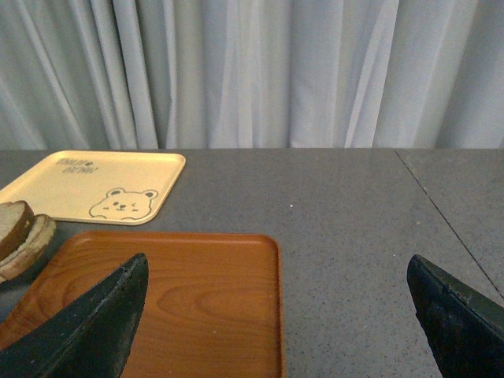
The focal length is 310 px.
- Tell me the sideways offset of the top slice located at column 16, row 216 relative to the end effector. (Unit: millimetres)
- Left by 296 mm
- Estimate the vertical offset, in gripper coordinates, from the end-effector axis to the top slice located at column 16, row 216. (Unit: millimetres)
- Down by 145 mm
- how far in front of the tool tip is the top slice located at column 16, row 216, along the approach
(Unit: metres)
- About 0.237 m
